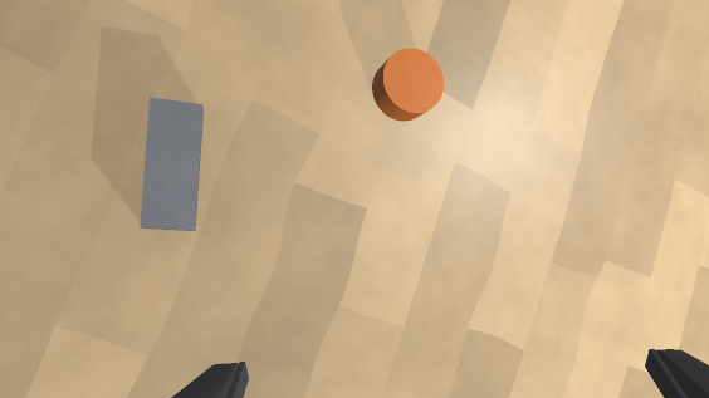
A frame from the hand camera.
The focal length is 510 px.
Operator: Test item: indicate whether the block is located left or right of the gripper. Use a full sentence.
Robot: Compared with the jaws, the block is off to the left.
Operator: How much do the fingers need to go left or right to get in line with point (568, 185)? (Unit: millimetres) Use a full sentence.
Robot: The off-center distance of point (568, 185) from the gripper centerline is 133 mm to the right.
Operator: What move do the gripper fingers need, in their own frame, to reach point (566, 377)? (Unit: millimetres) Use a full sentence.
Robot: The end effector reaches point (566, 377) with its fingertips after moving 126 mm to the right, 227 mm down and 219 mm forward.
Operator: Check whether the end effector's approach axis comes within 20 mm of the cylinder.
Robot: yes
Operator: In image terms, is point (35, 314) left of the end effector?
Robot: yes
